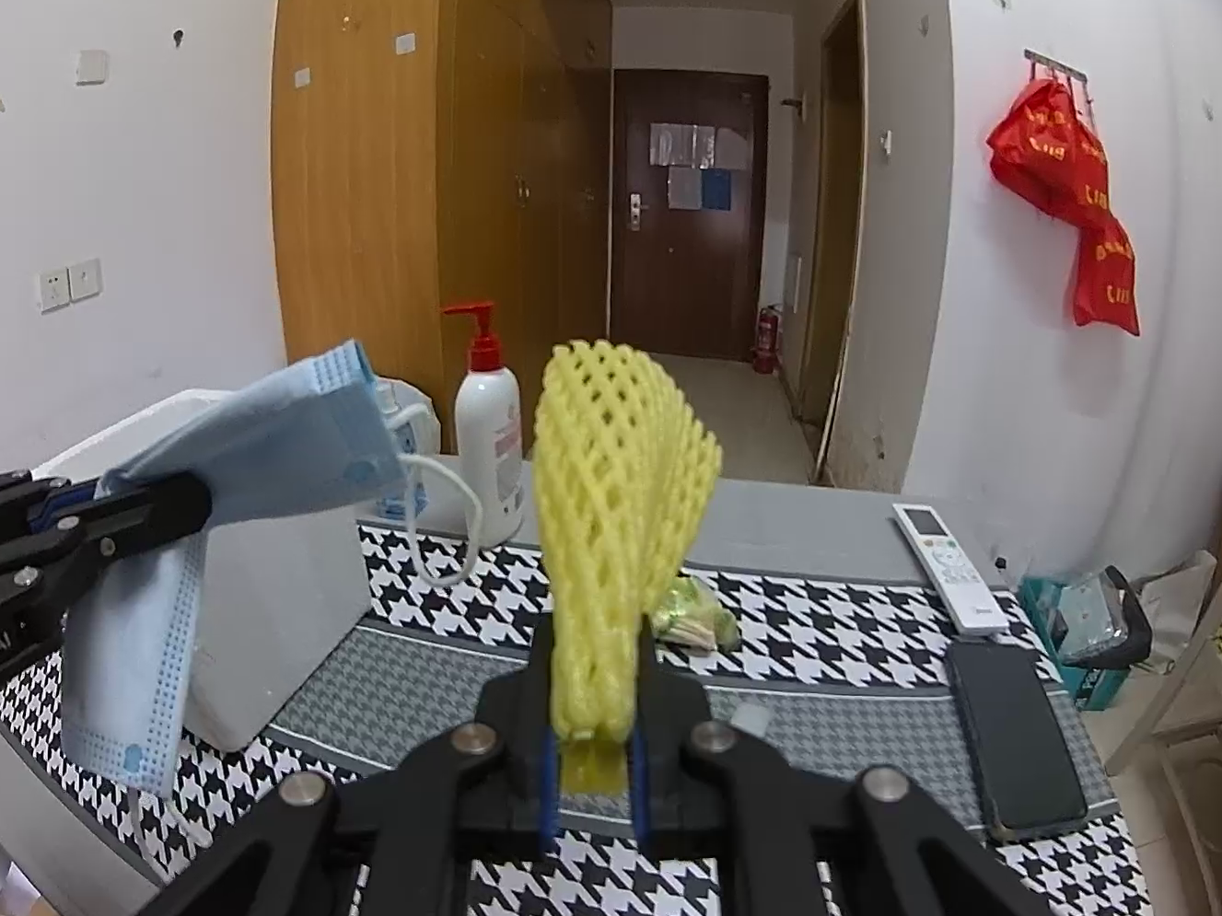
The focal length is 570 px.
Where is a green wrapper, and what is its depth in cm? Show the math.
Position in the image: (696, 615)
Edge pixels: (683, 648), (716, 596)
Size in pixels = √((716 - 683)² + (648 - 596)²) = 62 px
True size ≈ 4.1 cm
Distance from the camera = focal length × true size / size in pixels = 570 × 4.1 / 62 = 37.7 cm
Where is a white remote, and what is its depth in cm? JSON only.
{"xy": [948, 565], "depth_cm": 40.9}
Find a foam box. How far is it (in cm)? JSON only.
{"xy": [285, 593], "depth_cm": 30.1}
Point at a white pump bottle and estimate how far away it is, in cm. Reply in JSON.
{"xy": [489, 446], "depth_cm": 43.1}
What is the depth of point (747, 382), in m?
3.42
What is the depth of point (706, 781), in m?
0.07
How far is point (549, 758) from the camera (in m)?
0.08
